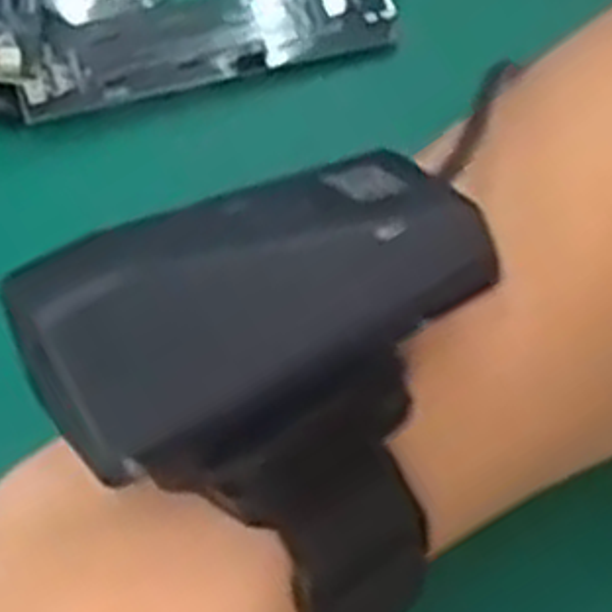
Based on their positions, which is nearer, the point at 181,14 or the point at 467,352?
the point at 467,352

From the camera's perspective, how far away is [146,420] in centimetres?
20.0

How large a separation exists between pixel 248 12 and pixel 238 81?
0.017m

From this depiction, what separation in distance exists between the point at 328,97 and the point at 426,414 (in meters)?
0.131

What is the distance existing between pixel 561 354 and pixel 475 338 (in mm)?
18

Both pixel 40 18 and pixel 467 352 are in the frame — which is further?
pixel 40 18

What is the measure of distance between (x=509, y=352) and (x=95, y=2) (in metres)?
0.156

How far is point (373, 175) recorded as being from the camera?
22.7cm

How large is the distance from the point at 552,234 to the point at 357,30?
118 millimetres

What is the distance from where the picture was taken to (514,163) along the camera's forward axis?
258mm

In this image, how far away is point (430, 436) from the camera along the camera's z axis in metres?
0.244

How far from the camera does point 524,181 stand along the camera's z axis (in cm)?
25.6

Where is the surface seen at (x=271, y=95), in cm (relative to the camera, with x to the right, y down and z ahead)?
(-0.8, -5.1, 35.2)

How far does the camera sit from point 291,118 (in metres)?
0.352

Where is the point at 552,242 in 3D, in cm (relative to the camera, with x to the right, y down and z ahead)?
(4.4, -1.1, 25.7)

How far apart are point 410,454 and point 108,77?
0.145 metres

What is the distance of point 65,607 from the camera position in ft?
0.700

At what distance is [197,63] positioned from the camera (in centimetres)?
34.9

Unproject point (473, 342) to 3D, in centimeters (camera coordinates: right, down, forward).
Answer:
(2.9, 0.6, 24.9)

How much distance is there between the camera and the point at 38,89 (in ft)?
1.125
